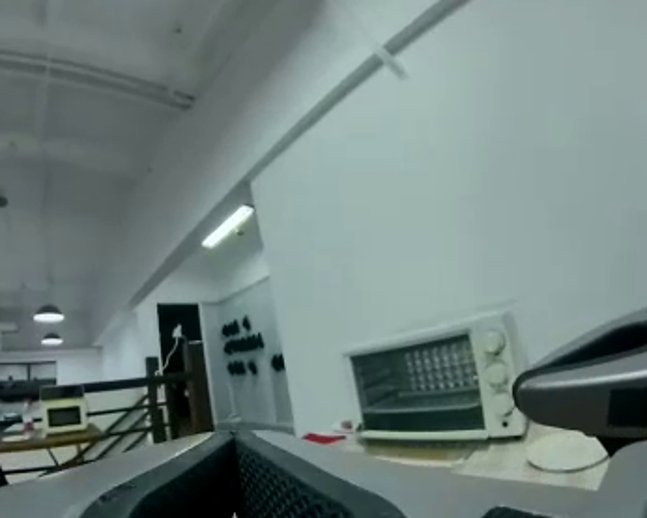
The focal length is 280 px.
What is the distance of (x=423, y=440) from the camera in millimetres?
631

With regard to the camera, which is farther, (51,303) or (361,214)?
(51,303)

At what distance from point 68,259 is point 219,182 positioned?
349.4 centimetres

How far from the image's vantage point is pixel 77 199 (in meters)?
2.52

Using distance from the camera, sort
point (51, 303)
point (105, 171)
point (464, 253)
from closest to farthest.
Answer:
1. point (464, 253)
2. point (105, 171)
3. point (51, 303)

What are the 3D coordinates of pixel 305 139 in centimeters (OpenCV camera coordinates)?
(-6.6, -59.3, 139.0)

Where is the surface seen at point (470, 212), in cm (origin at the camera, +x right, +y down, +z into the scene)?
(48.9, -15.6, 95.9)

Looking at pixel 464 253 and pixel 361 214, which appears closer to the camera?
pixel 464 253

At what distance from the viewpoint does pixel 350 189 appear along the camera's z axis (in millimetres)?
1236

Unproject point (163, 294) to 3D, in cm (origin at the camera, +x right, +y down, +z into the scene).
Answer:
(-247.7, 53.7, 391.1)

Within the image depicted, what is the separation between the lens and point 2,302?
2.79 metres

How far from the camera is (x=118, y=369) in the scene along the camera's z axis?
346.3 centimetres

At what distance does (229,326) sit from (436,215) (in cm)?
403.4

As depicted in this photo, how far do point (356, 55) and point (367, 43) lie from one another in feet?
0.23

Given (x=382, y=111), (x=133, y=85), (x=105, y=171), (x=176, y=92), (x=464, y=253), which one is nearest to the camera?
(x=464, y=253)

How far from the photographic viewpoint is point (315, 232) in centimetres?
134.0

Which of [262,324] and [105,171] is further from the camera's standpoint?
[262,324]

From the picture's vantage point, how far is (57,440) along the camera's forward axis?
83.0 centimetres

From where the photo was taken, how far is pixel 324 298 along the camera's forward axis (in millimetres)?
1285

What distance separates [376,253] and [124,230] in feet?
10.93

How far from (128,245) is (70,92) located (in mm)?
1904

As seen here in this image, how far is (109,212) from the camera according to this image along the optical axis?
2.98 meters

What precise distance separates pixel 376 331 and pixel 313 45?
1.39m
